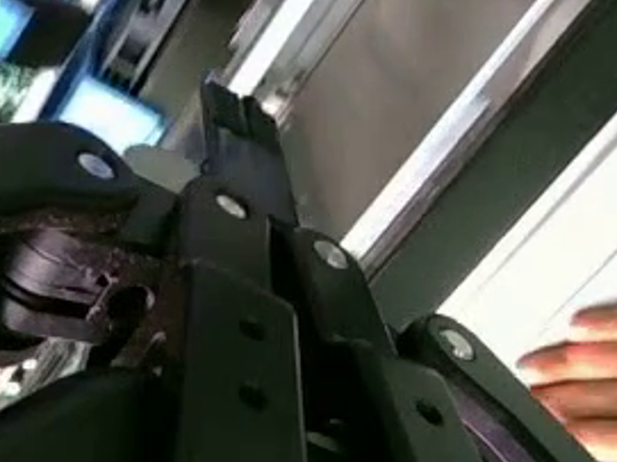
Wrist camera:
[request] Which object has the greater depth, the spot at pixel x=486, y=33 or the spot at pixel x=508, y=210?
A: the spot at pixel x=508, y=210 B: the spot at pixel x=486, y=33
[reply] B: the spot at pixel x=486, y=33
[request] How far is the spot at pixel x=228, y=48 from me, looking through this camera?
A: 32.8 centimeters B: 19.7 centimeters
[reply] B: 19.7 centimeters
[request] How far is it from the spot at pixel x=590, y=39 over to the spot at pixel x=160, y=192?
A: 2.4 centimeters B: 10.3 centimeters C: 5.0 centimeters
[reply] B: 10.3 centimeters
